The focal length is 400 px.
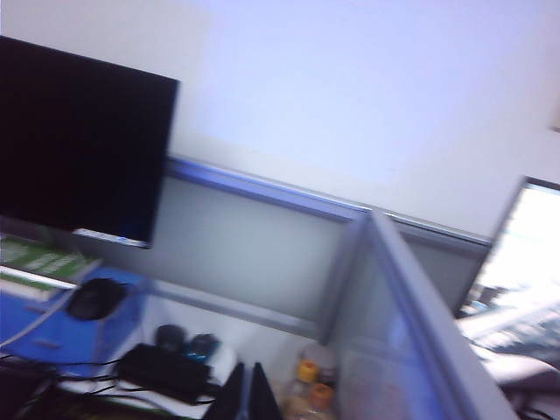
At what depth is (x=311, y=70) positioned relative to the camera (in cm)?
74.5

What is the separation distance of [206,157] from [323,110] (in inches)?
9.96

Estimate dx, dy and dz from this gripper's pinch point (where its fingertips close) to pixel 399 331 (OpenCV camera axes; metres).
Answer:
(0.146, 0.110, 0.384)

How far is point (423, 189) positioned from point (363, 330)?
1.069ft

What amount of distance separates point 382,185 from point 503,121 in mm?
246

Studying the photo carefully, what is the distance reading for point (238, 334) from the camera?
2.899 feet

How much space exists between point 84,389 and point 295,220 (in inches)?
18.79

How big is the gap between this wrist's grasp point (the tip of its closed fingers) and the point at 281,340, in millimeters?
826

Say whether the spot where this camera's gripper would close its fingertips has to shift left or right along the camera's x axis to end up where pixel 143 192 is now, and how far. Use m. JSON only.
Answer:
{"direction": "left", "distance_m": 0.248}

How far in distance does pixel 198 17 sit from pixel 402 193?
0.514 meters

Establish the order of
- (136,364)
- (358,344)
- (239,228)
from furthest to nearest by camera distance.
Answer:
(239,228) > (136,364) > (358,344)

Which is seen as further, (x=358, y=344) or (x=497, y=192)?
(x=497, y=192)

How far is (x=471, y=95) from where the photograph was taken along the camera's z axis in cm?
73.7

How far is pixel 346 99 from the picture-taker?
75.6 cm

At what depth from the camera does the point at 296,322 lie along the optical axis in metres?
0.868

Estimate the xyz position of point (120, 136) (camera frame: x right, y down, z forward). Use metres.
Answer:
(-0.287, -0.127, 0.696)

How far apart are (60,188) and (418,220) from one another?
0.682 metres

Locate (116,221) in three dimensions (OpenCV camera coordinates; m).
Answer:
(-0.313, 0.024, 0.742)

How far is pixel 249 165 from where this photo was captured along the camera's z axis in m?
0.809

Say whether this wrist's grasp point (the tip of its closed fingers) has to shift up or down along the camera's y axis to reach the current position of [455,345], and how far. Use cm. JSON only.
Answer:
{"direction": "down", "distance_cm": 8.8}

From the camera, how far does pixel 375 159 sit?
2.581 ft

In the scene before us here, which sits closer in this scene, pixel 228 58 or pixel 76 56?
pixel 76 56

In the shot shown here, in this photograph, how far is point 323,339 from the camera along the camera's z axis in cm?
85.0

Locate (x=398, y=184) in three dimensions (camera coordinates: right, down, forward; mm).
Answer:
(228, -49, 798)

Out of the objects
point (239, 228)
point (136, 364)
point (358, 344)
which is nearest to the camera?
point (358, 344)

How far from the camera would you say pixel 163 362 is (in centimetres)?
73.7
